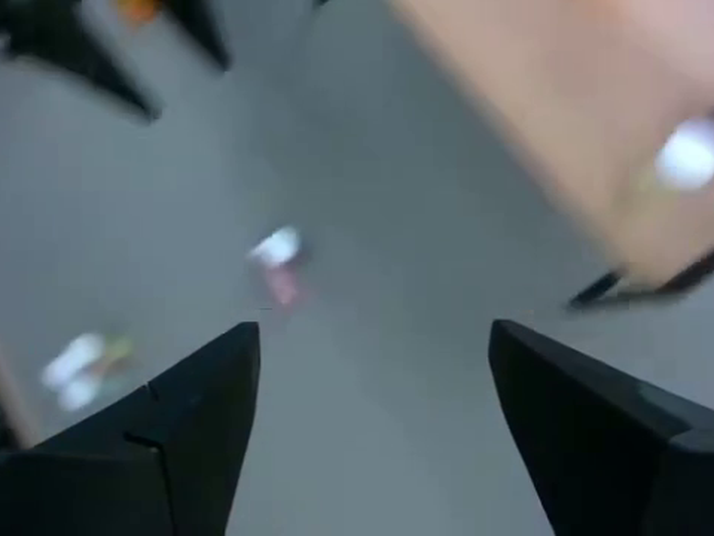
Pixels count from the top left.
1. Find the real distance, not the image one, between the spot at <519, 478> and the spot at <143, 335>.
a) 709 mm
b) 378 mm
c) 1329 mm
b
2. Estimate the camera's range to the spot at <579, 264>.
a) 433 mm
b) 663 mm
a
3. Which is more close to camera, the spot at <519, 478> or the spot at <143, 335>?
a) the spot at <143, 335>
b) the spot at <519, 478>
b
